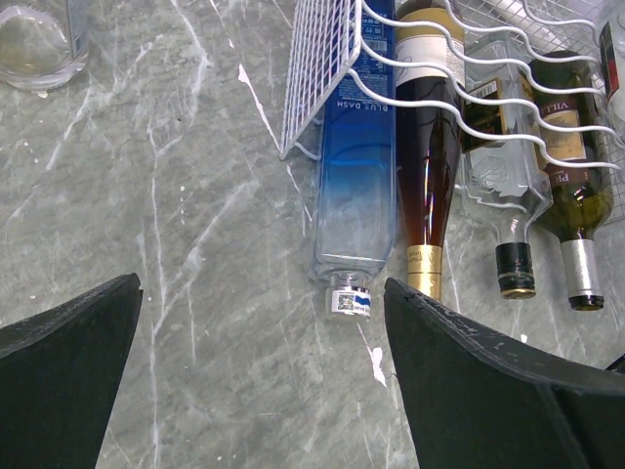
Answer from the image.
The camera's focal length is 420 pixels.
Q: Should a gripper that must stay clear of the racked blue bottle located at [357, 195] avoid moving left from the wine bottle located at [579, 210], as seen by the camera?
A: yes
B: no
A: A
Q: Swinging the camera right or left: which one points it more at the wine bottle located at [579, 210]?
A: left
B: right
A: B
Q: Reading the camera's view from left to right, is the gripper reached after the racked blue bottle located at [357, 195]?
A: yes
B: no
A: B
